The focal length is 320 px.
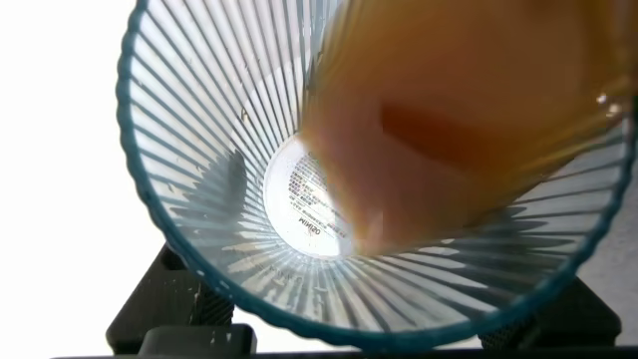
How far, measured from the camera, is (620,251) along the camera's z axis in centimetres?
20.3

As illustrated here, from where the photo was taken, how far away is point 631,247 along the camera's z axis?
197mm
